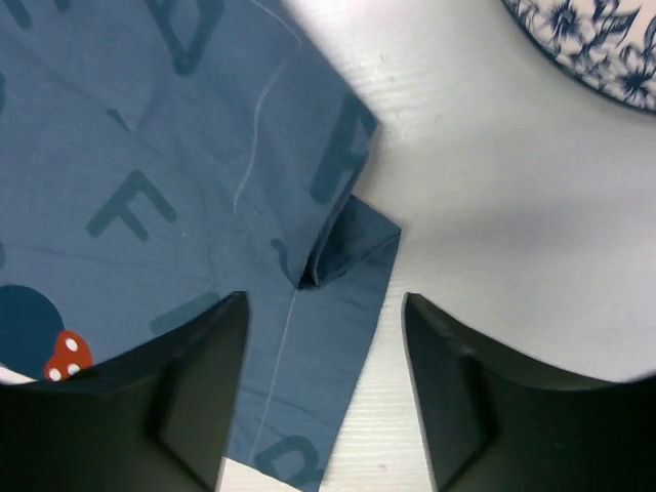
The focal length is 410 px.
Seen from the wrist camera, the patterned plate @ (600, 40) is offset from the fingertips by 11.5 cm right.
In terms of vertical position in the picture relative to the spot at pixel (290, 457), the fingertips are further up.
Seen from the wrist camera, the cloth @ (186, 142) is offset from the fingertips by 7.8 cm left.
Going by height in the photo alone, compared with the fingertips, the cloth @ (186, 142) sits higher.
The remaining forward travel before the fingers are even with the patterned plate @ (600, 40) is 9.4 cm.
